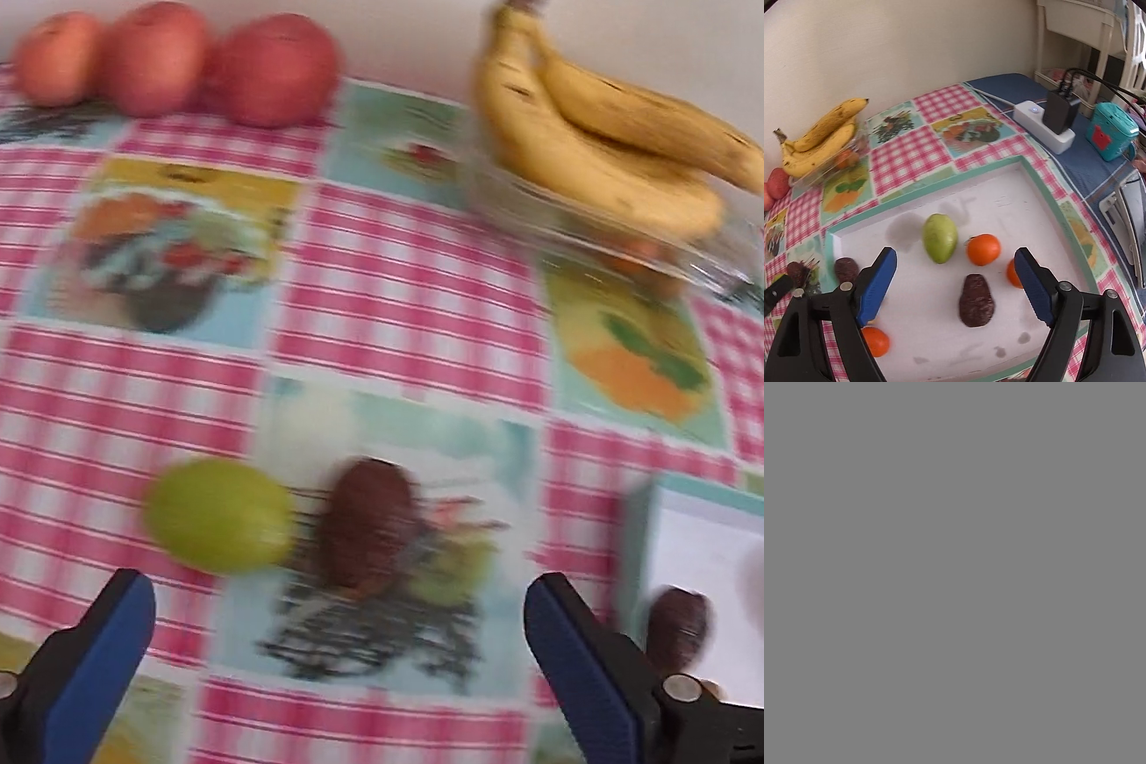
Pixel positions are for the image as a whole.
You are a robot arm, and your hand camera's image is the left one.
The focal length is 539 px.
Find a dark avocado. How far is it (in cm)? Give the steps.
Pixel: (366, 535)
Opposite edges: (339, 590), (393, 464)
Apparent size = √((393 − 339)² + (590 − 464)²) = 137 px
Actual size ≈ 4.7 cm
Depth = focal length × actual size / apparent size = 539 × 4.7 / 137 = 18.5 cm
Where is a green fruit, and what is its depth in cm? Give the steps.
Pixel: (220, 524)
Opposite edges: (143, 515), (298, 515)
Apparent size = 298 − 143 = 155 px
Actual size ≈ 5.1 cm
Depth = focal length × actual size / apparent size = 539 × 5.1 / 155 = 17.7 cm
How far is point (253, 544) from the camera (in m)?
0.16
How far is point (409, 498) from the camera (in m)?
0.18
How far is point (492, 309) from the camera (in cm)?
24.5
